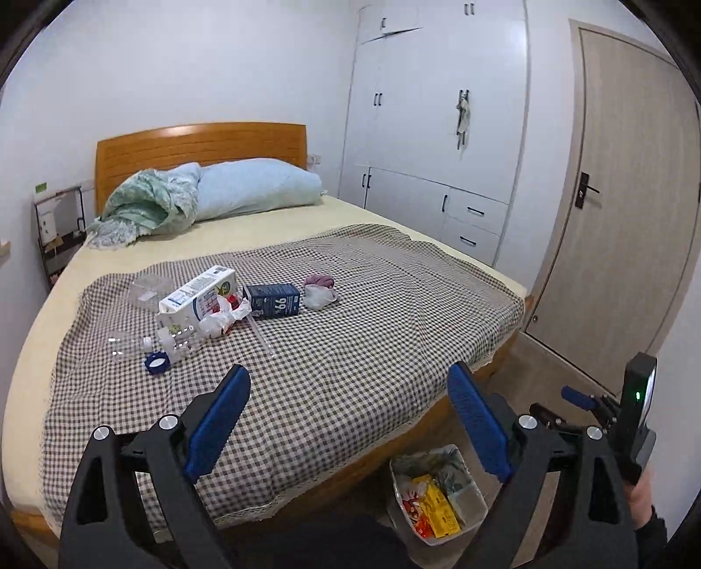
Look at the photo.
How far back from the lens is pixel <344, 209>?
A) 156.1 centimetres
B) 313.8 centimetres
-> A
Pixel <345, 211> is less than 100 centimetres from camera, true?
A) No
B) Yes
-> A
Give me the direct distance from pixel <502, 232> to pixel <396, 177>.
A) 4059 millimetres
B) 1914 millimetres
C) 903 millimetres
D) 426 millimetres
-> C
